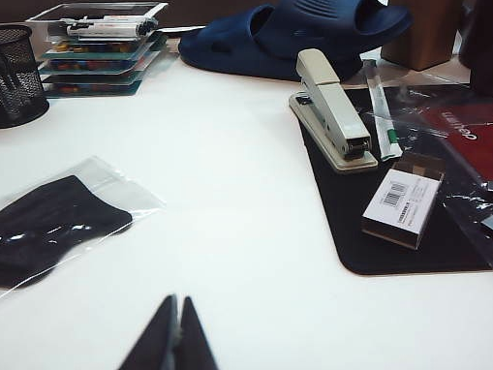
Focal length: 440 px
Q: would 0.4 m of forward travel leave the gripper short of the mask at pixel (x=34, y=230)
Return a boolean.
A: false
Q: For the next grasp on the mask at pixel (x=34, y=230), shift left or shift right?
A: left
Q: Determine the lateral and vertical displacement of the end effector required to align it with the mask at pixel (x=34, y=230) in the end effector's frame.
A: left: 0.140 m / down: 0.164 m
